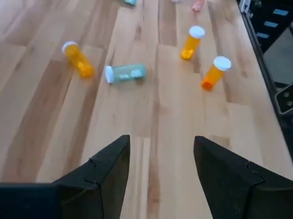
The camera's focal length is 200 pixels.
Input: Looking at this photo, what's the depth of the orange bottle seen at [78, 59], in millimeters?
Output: Roughly 320 millimeters.
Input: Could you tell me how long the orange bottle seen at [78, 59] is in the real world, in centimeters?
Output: 6.9 centimeters or so.
